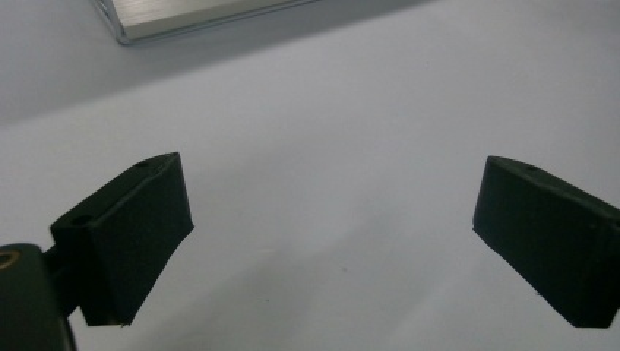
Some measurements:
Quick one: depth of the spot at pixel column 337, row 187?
6.5 inches

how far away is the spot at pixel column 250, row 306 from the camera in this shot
4.9 inches

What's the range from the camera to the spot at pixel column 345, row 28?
10.4 inches

